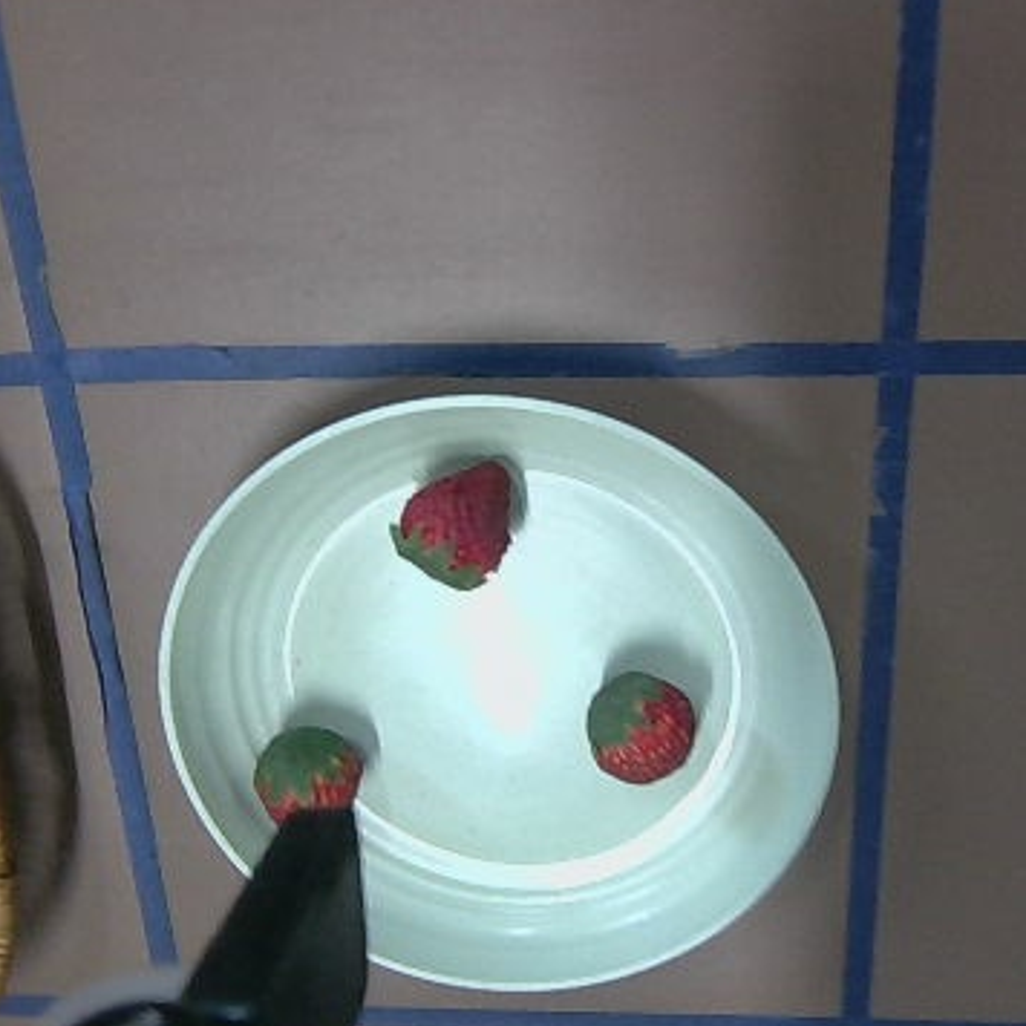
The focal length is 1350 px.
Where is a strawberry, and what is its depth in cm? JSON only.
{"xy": [638, 719], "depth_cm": 37.8}
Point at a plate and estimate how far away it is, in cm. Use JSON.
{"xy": [517, 874], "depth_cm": 42.8}
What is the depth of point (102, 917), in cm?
45.5
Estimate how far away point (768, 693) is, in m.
0.395
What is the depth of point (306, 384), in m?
0.378
